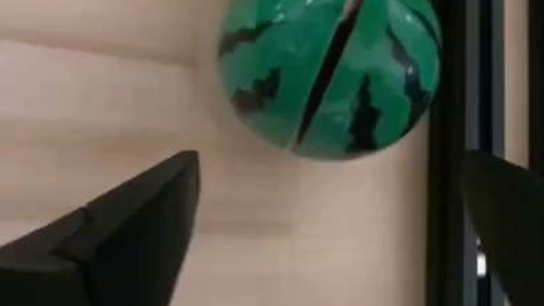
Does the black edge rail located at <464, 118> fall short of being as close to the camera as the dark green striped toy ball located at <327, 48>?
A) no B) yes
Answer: B)
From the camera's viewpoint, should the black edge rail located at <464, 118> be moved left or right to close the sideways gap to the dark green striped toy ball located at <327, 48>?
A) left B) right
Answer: A)
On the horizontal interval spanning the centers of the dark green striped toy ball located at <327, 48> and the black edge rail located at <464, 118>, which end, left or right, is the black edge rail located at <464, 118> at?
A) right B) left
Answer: A)
